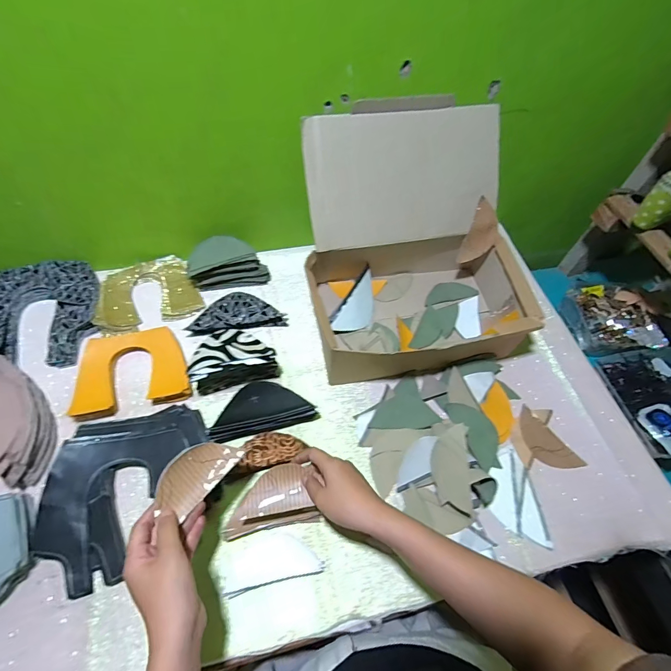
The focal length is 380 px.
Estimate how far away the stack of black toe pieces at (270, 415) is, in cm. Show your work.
Edges: (208, 434), (316, 407)
Real size ≈ 16.3 cm
Size in pixels = √((316 − 208)² + (434 − 407)²) = 111 px
Depth = focal length × real size ÷ size in pixels = 380 × 16.3 ÷ 111 = 55.8 cm
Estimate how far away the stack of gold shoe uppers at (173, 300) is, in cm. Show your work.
Edges: (93, 320), (199, 292)
Real size ≈ 18.9 cm
Size in pixels = √((199 − 93)² + (320 − 292)²) = 110 px
Depth = focal length × real size ÷ size in pixels = 380 × 18.9 ÷ 110 = 65.3 cm
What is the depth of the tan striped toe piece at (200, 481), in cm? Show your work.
Edges: (220, 444), (155, 517)
Real size ≈ 10.7 cm
Size in pixels = √((220 − 155)² + (517 − 444)²) = 98 px
Depth = focal length × real size ÷ size in pixels = 380 × 10.7 ÷ 98 = 41.5 cm
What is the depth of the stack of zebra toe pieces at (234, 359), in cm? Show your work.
Edges: (187, 372), (275, 350)
Real size ≈ 13.4 cm
Size in pixels = √((275 − 187)² + (372 − 350)²) = 91 px
Depth = focal length × real size ÷ size in pixels = 380 × 13.4 ÷ 91 = 56.0 cm
